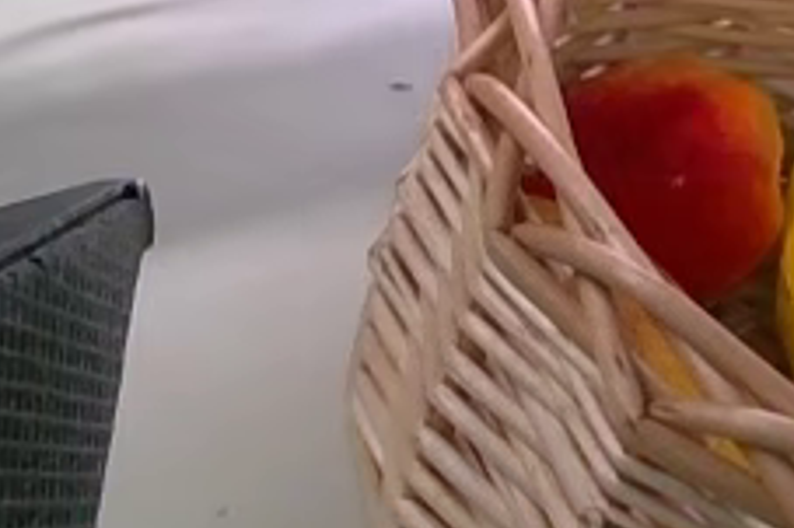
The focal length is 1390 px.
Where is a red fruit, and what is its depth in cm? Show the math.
Location: (673, 169)
Edge pixels: (626, 64), (768, 263)
Size in the image = √((768 - 626)² + (263 - 64)²) = 244 px
Actual size ≈ 5.3 cm
Depth = focal length · actual size / size in the image = 1390 · 5.3 / 244 = 30.2 cm
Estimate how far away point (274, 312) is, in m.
0.296
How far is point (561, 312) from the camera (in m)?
0.183
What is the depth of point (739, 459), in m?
0.167
